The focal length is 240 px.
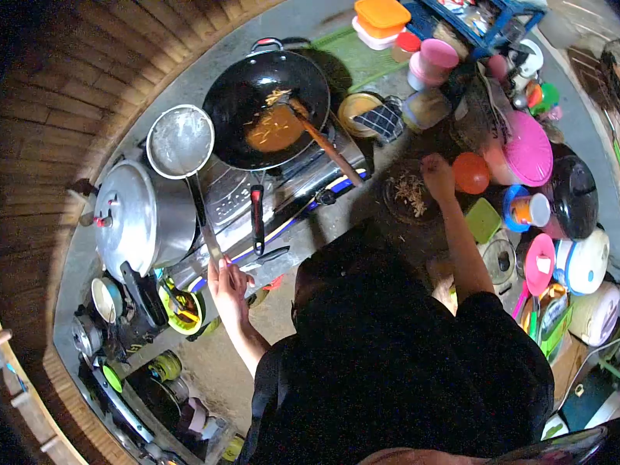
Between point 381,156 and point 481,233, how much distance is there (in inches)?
15.14

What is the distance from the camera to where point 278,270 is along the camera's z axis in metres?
0.74

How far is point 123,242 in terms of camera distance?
1.389 feet

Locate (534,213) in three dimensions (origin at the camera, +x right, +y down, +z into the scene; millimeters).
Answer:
(577, -57, 405)

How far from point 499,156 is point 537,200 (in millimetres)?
187

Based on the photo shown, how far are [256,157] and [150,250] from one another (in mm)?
344

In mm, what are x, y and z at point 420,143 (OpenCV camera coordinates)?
(320, -267, 614)

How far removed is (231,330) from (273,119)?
499 mm

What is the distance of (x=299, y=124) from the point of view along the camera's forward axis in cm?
55.9

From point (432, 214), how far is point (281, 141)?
0.47 metres

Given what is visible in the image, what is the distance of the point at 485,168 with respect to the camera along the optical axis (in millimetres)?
535

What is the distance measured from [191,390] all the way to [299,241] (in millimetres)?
1843

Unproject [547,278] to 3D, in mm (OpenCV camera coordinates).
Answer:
(796, 149, 484)

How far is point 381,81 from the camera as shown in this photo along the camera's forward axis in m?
0.63

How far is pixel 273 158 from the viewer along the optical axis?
579 millimetres

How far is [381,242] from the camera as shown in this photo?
26.71 inches

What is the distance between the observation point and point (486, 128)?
19.71 inches

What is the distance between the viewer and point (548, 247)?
1.553 ft
